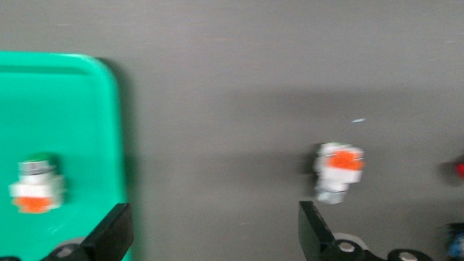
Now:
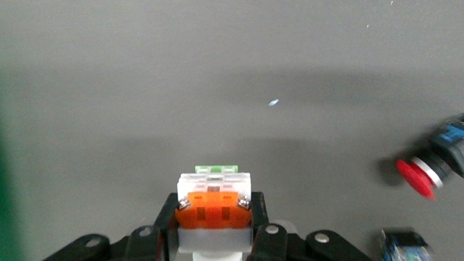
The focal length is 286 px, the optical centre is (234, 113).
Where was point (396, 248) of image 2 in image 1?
[463, 240]
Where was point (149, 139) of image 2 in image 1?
[258, 151]
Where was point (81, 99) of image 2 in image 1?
[205, 121]
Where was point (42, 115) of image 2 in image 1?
[172, 134]
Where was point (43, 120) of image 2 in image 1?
[172, 139]
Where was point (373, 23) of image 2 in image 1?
[439, 55]
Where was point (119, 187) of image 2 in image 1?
[229, 192]
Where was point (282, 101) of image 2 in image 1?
[366, 118]
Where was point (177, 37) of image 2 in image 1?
[287, 70]
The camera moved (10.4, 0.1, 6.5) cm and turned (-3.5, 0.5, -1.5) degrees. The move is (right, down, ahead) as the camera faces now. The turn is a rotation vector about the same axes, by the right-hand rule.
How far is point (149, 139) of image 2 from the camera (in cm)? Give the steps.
Same point in image 1: (258, 151)
Lens distortion: small
With the camera's turn undone = (258, 151) rotated by (3.5, -0.5, 1.5) degrees = (255, 134)
Shift in x = 255 - 149 = 106 px
Pixels from centre = 255 - 234 = 21 px
Depth = (focal length * move right - pixels from centre * move ahead) / shift = (286 * 10.4 - 21 * 6.5) / 106 = (2974.4 - 136.5) / 106 = 2837.9 / 106 = 26.8 cm
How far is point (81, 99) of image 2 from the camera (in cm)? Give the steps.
Same point in image 1: (205, 121)
Lens distortion: small
With the camera's turn undone = (205, 121) rotated by (3.5, -0.5, 1.5) degrees = (202, 103)
Shift in x = 202 - 81 = 121 px
Pixels from centre = 202 - 234 = -32 px
Depth = (focal length * move right - pixels from centre * move ahead) / shift = (286 * 10.4 - (-32) * 6.5) / 121 = (2974.4 - (-208)) / 121 = 3182.4 / 121 = 26.3 cm
